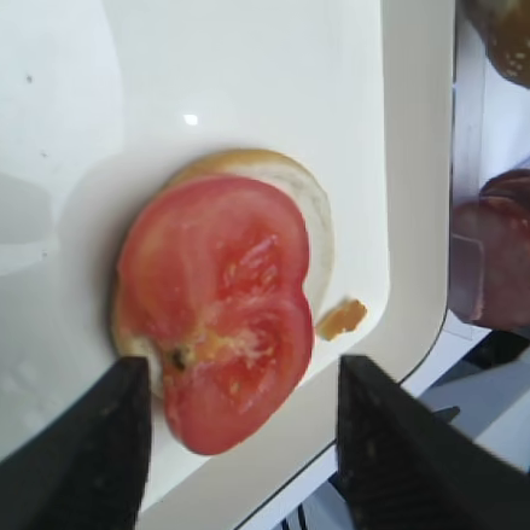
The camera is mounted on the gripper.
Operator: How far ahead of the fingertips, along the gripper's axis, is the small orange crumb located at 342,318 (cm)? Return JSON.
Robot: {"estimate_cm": 11.8}
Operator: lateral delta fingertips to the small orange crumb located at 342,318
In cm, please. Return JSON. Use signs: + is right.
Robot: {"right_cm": 4.2}
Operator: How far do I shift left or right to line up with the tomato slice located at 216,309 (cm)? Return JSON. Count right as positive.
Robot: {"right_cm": -0.7}
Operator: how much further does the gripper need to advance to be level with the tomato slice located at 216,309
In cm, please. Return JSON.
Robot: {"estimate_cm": 4.3}
